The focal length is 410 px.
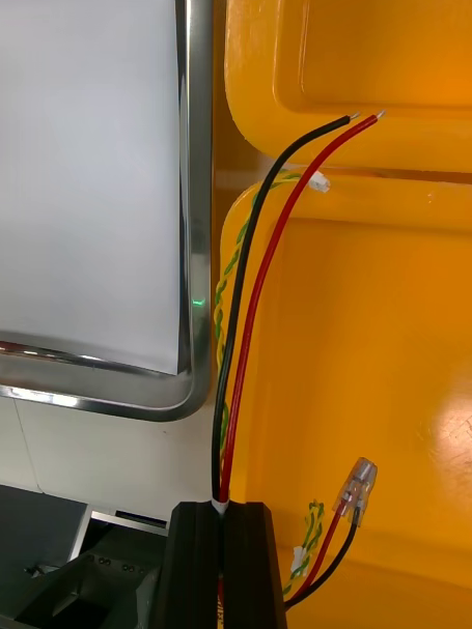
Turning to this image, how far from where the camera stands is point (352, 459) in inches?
10.50

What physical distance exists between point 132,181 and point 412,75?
13.8 centimetres

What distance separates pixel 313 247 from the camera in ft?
0.696

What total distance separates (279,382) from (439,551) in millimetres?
173

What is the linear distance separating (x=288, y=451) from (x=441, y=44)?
23.3 centimetres

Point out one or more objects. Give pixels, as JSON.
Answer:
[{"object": "clear plug", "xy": [355, 488]}, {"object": "twisted yellow-green cable", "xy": [223, 286]}]

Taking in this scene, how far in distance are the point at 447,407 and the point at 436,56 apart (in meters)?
0.178

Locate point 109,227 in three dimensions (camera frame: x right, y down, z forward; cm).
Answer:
(-7.1, -4.9, 22.6)

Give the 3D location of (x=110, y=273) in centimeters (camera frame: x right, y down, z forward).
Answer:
(-7.4, -2.4, 23.9)

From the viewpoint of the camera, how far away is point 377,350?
23.0cm

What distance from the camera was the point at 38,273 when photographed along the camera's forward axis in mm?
249

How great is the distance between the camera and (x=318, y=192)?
0.138 m

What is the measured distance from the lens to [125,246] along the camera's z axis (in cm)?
22.9

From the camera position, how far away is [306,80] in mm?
180

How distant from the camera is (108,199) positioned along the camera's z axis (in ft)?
0.719

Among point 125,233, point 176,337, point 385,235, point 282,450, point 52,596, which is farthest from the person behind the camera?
point 52,596

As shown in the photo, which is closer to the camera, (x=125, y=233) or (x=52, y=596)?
(x=125, y=233)

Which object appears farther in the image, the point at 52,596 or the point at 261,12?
the point at 52,596
